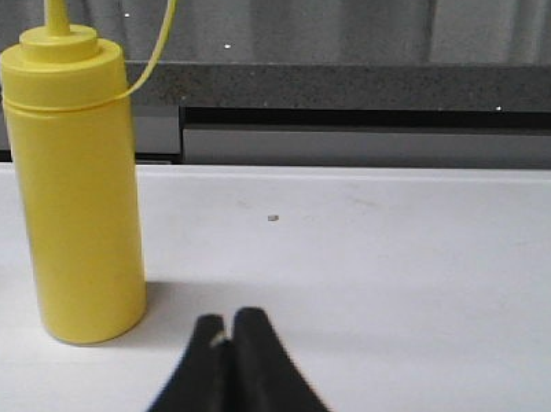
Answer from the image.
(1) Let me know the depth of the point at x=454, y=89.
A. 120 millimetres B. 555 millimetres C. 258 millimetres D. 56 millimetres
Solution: B
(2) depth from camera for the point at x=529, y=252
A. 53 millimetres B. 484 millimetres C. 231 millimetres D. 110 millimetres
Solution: B
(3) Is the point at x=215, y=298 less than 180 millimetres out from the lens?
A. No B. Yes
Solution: A
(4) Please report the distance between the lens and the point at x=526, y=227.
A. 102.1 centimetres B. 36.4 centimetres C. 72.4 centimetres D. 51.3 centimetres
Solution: D
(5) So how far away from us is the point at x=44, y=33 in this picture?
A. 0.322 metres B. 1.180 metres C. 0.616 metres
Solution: A
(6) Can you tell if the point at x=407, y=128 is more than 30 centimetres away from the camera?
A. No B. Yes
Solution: B
